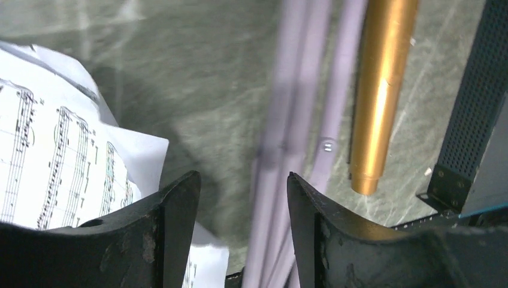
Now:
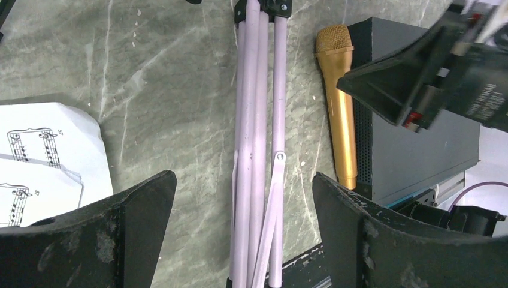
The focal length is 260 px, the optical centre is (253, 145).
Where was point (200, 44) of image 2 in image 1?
out of view
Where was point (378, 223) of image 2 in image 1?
on the gripper
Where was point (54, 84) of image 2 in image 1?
[15, 21]
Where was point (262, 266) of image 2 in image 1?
[279, 277]
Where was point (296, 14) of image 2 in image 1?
out of view
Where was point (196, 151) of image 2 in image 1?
[217, 116]
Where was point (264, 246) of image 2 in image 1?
[284, 257]
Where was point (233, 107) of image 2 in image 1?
[275, 56]
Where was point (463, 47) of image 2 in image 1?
out of view
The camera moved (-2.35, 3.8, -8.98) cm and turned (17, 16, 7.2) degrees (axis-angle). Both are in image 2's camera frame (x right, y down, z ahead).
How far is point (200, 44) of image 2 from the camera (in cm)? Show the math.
Match in image 1: out of view, so can't triangulate
Depth ≈ 27.3 cm
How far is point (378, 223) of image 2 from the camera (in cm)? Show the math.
Match in image 1: it moves with the camera, so can't triangulate
Depth ≈ 7.6 cm
